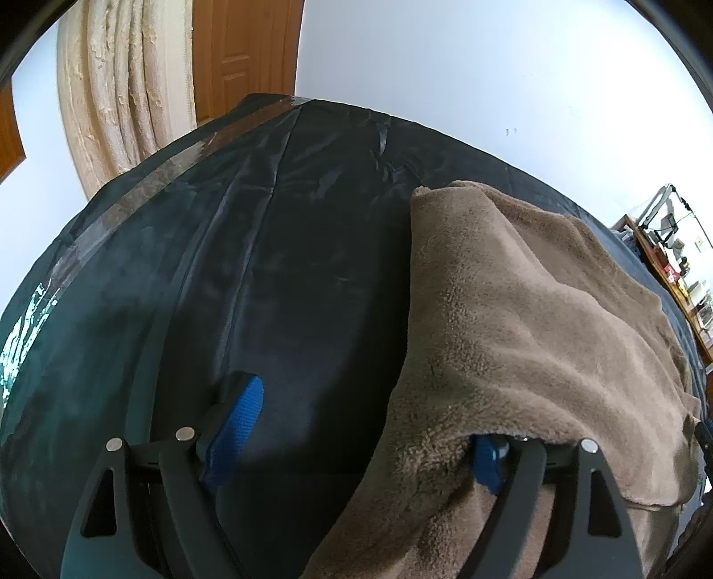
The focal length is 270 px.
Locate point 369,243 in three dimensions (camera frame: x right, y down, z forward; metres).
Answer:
(0.013, -0.041, 0.184)

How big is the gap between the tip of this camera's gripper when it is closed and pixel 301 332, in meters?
0.034

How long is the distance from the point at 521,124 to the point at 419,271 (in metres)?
1.554

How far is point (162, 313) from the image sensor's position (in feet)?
0.425

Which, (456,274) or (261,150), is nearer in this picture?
(456,274)

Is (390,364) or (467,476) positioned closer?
(467,476)

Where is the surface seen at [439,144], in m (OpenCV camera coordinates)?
(0.120, -0.215, 0.310)

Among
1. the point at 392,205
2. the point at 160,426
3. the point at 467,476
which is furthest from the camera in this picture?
the point at 392,205

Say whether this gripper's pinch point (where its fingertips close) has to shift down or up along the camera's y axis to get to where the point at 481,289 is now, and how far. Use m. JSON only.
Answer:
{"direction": "up", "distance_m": 0.041}

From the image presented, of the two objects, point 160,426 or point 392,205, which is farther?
point 392,205

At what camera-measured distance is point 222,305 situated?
14.1 centimetres

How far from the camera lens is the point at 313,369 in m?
0.129

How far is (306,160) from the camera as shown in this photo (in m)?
0.241

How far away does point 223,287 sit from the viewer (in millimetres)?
147

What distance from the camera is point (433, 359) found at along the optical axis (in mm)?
102

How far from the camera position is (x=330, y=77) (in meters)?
1.169

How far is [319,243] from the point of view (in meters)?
0.178

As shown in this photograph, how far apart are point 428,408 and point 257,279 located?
0.118 metres

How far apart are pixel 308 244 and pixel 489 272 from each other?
0.373 feet

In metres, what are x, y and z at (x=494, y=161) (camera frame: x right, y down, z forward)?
(0.216, -0.214, 0.326)

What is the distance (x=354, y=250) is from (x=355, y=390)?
0.093m

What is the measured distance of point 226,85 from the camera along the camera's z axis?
30.55 inches

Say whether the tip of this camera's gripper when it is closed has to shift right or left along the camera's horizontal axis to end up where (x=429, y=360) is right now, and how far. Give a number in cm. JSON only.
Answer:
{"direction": "right", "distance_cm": 3.1}

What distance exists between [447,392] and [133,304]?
0.177 m

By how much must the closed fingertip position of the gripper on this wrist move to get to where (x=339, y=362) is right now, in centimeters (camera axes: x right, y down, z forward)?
(-0.5, -0.5, 0.2)

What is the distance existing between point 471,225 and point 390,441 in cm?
12.3

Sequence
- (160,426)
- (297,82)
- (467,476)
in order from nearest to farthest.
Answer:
(467,476), (160,426), (297,82)
